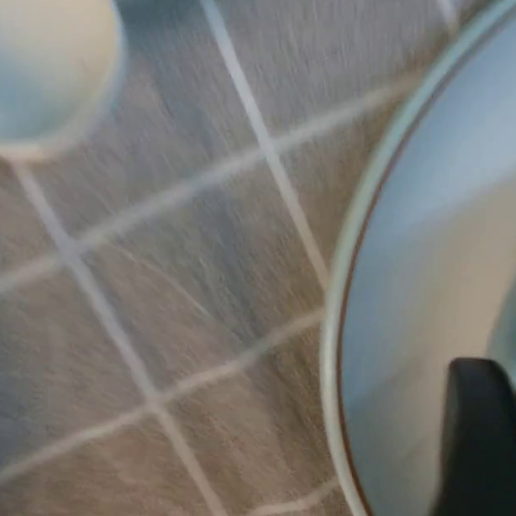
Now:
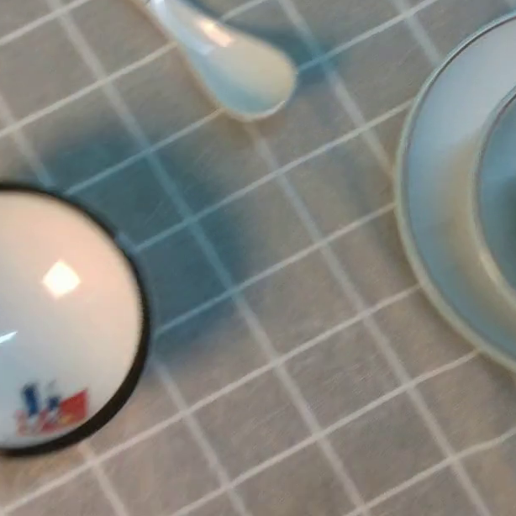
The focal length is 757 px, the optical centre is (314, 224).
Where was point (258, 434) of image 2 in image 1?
out of view
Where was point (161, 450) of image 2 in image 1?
out of view
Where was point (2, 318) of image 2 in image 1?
out of view
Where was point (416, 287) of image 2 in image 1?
[332, 469]
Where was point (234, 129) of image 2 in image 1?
out of view
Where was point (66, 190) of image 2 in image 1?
out of view
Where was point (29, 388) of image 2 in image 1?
out of view
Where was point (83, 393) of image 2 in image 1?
out of view
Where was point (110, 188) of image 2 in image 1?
out of view
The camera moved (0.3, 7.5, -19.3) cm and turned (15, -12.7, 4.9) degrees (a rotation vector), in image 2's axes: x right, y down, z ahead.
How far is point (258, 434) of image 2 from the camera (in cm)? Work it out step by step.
Same point in image 1: out of view, so can't triangulate
Estimated depth ≈ 34.7 cm
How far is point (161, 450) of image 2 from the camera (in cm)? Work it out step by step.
Same point in image 1: out of view, so can't triangulate
Estimated depth ≈ 34.5 cm
